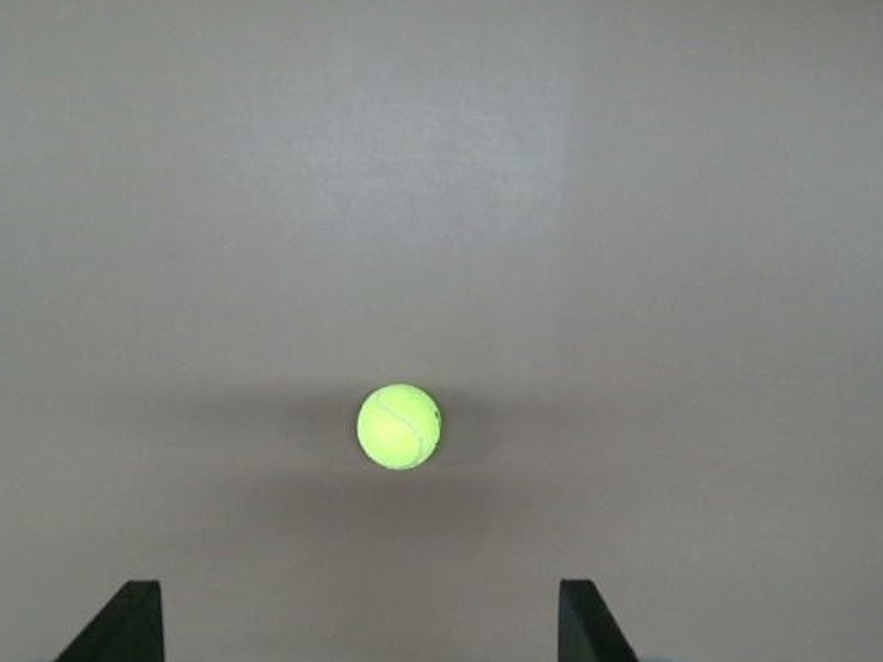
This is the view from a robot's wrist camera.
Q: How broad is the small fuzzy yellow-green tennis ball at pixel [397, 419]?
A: 61 mm
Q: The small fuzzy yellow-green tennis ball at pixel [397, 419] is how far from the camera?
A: 475 mm
